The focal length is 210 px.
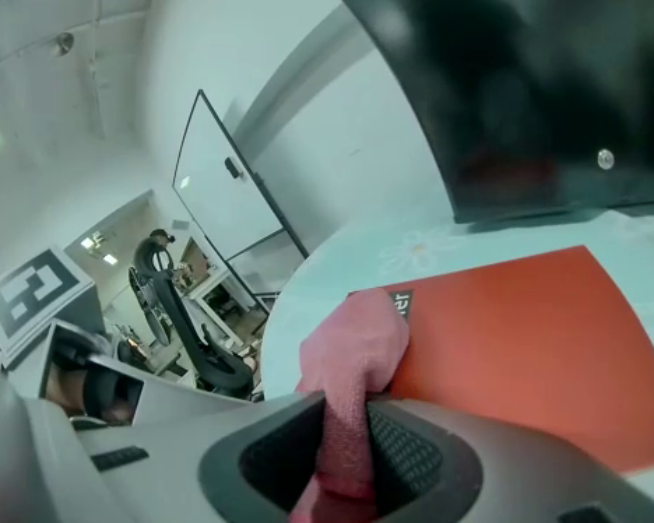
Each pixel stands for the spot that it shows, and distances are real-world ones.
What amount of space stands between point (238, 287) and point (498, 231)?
9.008ft

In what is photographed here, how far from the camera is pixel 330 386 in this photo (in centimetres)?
9.0

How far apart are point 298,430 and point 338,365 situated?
37mm

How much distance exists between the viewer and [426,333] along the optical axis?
0.138 metres

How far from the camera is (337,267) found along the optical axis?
452 millimetres

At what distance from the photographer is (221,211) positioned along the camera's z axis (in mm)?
1392

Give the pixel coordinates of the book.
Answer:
(538, 346)

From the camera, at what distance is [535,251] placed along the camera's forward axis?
17.3 centimetres

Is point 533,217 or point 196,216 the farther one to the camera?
point 196,216

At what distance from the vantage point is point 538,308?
9.7cm

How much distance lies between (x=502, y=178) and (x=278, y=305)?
455 millimetres

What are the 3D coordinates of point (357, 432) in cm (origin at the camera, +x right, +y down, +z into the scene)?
(1.2, 7.6, 7.5)

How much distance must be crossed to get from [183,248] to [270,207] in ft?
9.145

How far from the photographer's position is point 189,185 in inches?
57.88

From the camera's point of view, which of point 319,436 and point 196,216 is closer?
point 319,436

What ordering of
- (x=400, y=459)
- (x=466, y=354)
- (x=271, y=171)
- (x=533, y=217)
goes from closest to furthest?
(x=400, y=459) < (x=466, y=354) < (x=533, y=217) < (x=271, y=171)

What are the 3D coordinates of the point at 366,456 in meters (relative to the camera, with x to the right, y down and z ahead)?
(0.017, 0.089, 0.071)

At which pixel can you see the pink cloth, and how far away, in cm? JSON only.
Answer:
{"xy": [351, 365], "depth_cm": 9.5}

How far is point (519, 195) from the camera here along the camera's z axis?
7.65 inches
